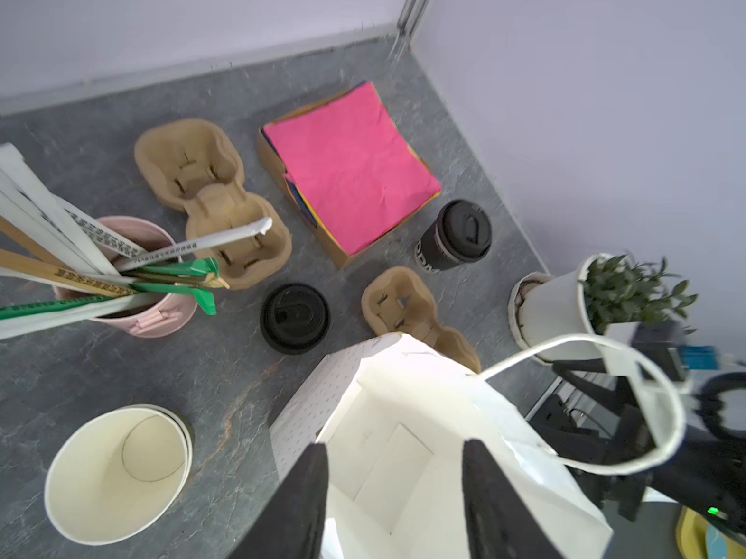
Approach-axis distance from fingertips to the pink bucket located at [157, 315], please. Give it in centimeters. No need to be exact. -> 19 cm
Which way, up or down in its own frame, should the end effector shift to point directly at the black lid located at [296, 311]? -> down
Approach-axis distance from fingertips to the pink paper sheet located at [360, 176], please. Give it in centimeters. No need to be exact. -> 44 cm
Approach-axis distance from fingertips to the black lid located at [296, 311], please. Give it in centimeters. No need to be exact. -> 29 cm
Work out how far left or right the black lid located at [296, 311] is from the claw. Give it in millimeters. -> 118 mm left
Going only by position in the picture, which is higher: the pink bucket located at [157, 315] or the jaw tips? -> the pink bucket located at [157, 315]
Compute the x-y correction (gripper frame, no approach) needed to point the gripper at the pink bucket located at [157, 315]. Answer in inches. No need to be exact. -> 8 in left; 3 in down
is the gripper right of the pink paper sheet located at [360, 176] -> yes
